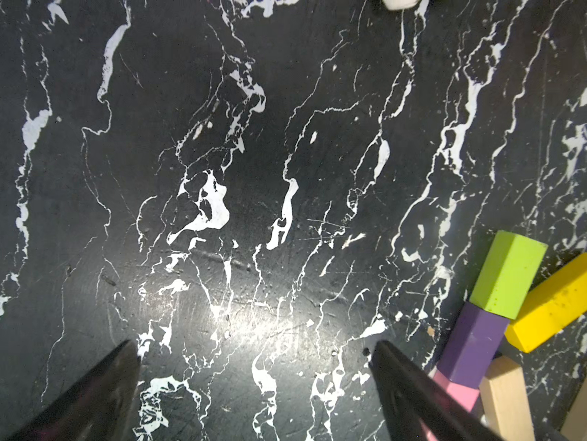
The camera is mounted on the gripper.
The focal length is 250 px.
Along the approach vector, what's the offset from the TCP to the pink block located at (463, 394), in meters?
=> 0.057 m from the fingertips.
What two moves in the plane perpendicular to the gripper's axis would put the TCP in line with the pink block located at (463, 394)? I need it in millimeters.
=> Move 169 mm right and 127 mm down.
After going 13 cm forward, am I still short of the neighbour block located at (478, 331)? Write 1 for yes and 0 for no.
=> 0
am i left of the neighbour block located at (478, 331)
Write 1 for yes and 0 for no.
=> 1
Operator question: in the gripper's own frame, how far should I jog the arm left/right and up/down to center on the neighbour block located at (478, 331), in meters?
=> Go 0.174 m right and 0.077 m down.
